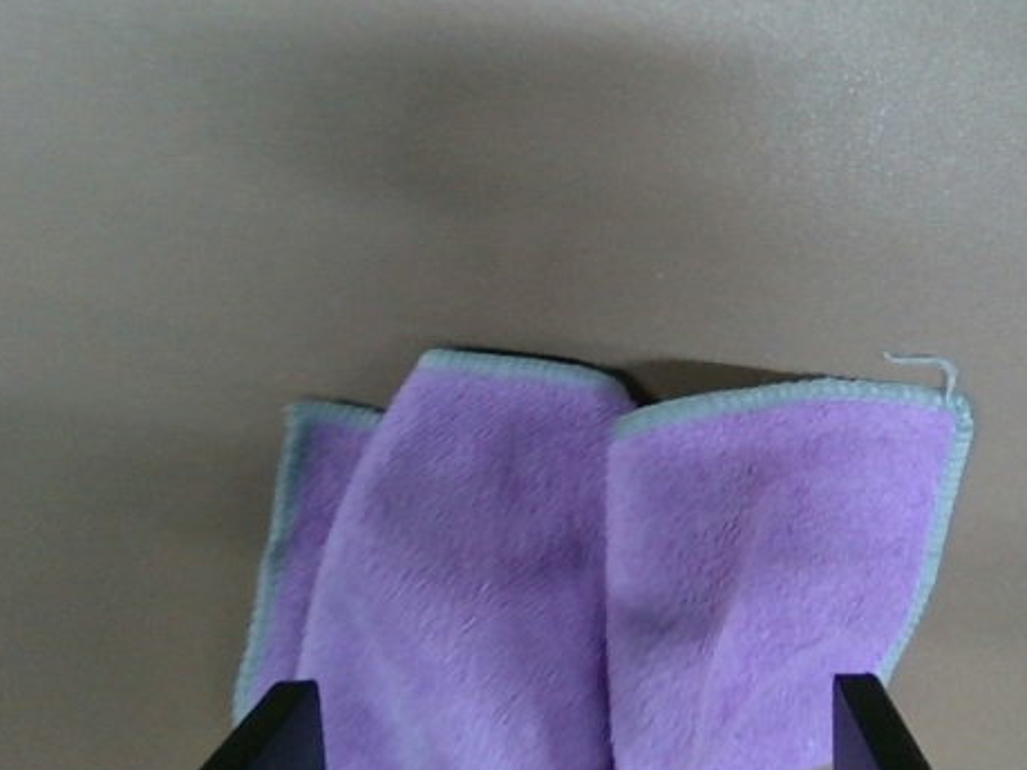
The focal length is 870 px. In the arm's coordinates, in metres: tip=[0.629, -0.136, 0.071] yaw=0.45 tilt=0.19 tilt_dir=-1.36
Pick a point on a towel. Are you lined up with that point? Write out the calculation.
Towel: at (614, 596)
Spot straight below the gripper: (599, 570)
Offset right in the picture ≈ 0.004 m
Offset up in the picture ≈ -0.004 m
Picture right, in the arm's axes = (cos(yaw), sin(yaw)) = (cos(0.45), sin(0.45)) = (0.900, 0.435)
Picture up, in the arm's axes = (-sin(yaw), cos(yaw)) = (-0.435, 0.900)
Move = offset right × picture right + offset up × picture up = 0.004 × (0.900, 0.435) + (-0.004) × (-0.435, 0.900) = (0.005, -0.002) m
Goal = tip + move = (0.629, -0.136) + (0.005, -0.002) = (0.634, -0.138) m
Distance to move = √(0.005² + (-0.002)²) = 0.005 m
Lined up (within 0.02 m)? 0.005 < 0.02, so yes
